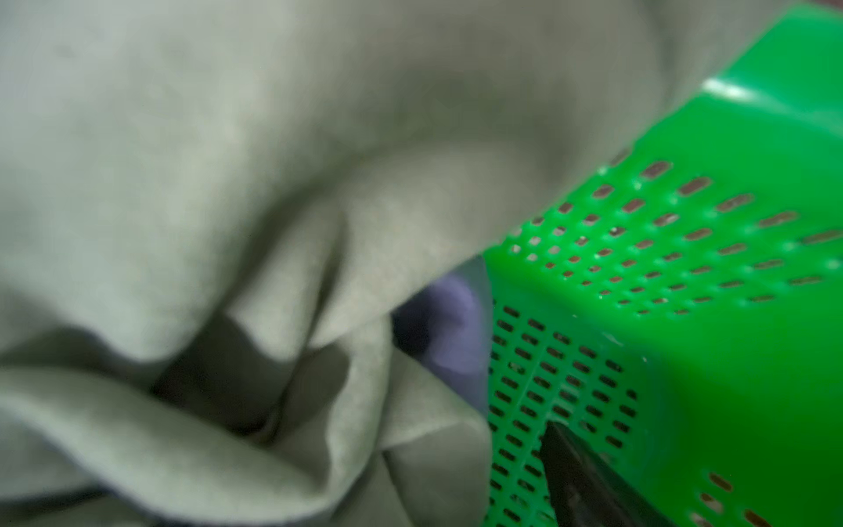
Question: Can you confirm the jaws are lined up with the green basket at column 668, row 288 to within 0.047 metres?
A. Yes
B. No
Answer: B

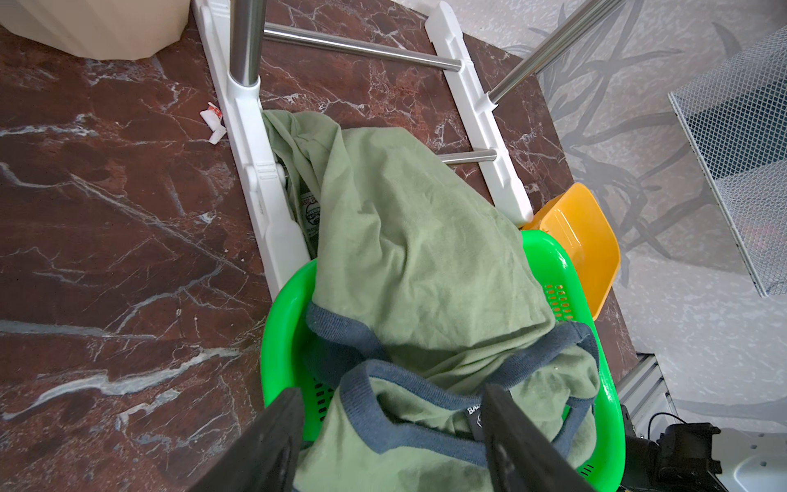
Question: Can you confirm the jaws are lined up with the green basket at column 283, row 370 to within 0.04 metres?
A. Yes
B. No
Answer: B

